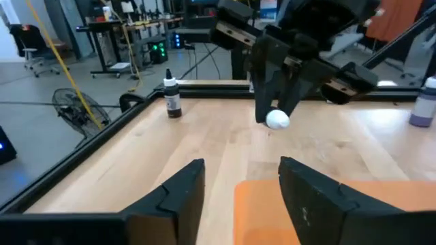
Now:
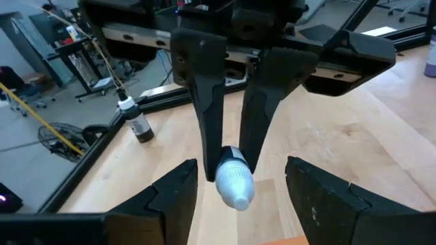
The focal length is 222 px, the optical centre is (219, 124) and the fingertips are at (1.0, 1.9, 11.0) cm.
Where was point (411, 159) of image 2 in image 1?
[381, 172]
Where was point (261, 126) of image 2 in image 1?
[294, 101]
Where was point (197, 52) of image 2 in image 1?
[272, 49]
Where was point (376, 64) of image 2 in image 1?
[367, 86]
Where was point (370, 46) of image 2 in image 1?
[366, 74]
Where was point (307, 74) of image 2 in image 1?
[325, 81]
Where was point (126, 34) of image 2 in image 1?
[229, 30]
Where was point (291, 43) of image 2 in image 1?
[322, 61]
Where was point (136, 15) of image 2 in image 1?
[237, 21]
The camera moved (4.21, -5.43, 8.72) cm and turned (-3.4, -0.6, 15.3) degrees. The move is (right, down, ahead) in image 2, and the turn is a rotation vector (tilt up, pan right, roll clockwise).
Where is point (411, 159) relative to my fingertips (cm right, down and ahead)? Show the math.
Same point in image 1: (381, 172)
Lens distortion: small
With the camera's turn undone = (381, 172) rotated by (3.4, 0.6, -15.3) degrees = (389, 114)
Parallax in y = 114 - 159 = -45 px
Pixels from centre = 114 - 124 = -10 px
Depth = (focal length · move down - pixels from centre · move ahead) / parallax = (222 · (-5.43) - (-10) · 8.72) / (-45) = (-1205.46 - (-87.2)) / (-45) = -1118.26 / (-45) = 24.9 cm
Right of the camera ≈ 21.9 cm
Down from the camera ≈ 4.0 cm
Offset = (right, down, depth) - fingertips = (21.9, 4.0, 24.9) - (1.0, 1.9, 11.0) = (20.9, 2.1, 13.9) cm
Is that point where the fingertips would close? no
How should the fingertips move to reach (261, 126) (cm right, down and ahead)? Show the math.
Same point in image 1: (294, 101)
Lens distortion: small
With the camera's turn undone = (294, 101) rotated by (3.4, 0.6, -15.3) degrees = (287, 68)
Parallax in y = 68 - 126 = -58 px
Pixels from centre = 68 - 124 = -56 px
Depth = (focal length · move down - pixels from centre · move ahead) / parallax = (222 · (-5.43) - (-56) · 8.72) / (-58) = (-1205.46 - (-488.32)) / (-58) = -717.14 / (-58) = 12.4 cm
Right of the camera = (x - centre x) · depth / focal length = (261 - 219) · 12.4 / 222 = 2.3 cm
Down from the camera = (y - centre y) · depth / focal length = (126 - 124) · 12.4 / 222 = 0.1 cm
Offset = (right, down, depth) - fingertips = (2.3, 0.1, 12.4) - (1.0, 1.9, 11.0) = (1.3, -1.8, 1.4) cm
Is that point where the fingertips would close? no
